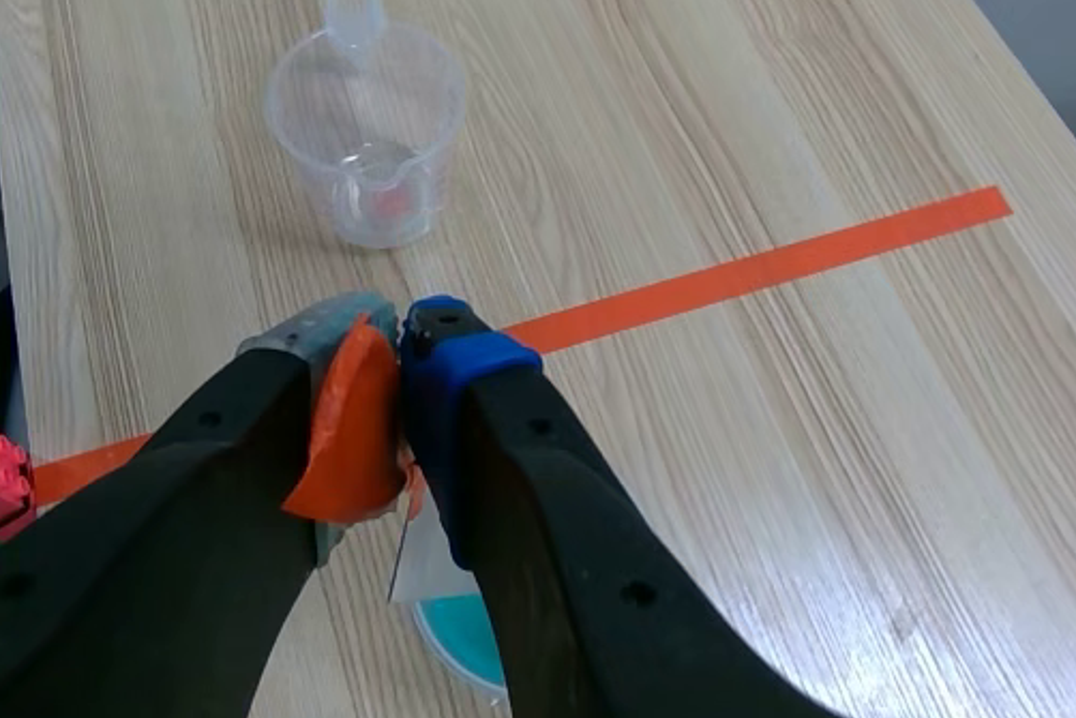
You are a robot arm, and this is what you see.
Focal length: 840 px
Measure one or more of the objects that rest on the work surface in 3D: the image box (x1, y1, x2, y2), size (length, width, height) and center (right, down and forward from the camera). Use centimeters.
clear plastic cup: [266, 21, 465, 249], [13.0, 9.3, 8.9], [-8.4, -12.8, 42.5] cm

